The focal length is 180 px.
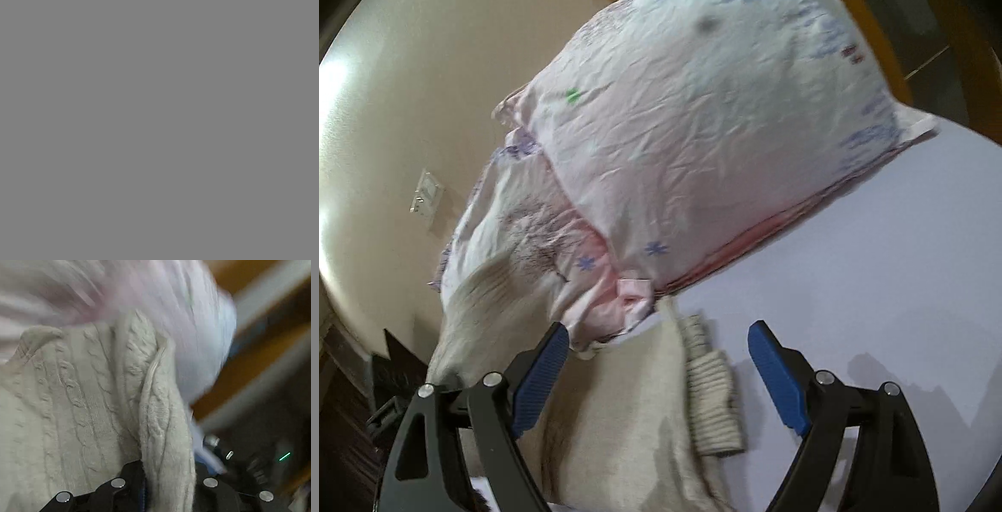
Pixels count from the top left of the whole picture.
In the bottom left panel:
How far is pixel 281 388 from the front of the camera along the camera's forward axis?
8.037 feet

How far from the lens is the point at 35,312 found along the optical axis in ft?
0.56

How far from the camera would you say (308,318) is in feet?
3.92

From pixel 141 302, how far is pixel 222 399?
1588 mm

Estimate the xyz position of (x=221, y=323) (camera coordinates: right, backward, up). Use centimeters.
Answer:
(15.5, -40.0, 15.4)

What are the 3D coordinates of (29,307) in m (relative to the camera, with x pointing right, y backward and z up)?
(-0.147, -0.161, 0.095)

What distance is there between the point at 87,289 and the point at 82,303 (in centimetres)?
2.2

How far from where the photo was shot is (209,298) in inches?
13.51

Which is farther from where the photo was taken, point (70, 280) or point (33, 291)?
point (70, 280)

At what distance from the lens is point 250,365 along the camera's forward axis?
1.57 metres

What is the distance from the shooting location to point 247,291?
539 millimetres

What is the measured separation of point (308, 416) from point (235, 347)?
195.7 cm

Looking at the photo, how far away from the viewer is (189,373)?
0.41m

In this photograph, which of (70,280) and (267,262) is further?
(267,262)

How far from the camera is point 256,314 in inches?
26.65

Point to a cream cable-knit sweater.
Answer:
(83, 417)

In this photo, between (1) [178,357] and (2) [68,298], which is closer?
(2) [68,298]

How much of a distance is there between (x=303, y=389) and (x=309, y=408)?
0.34 metres
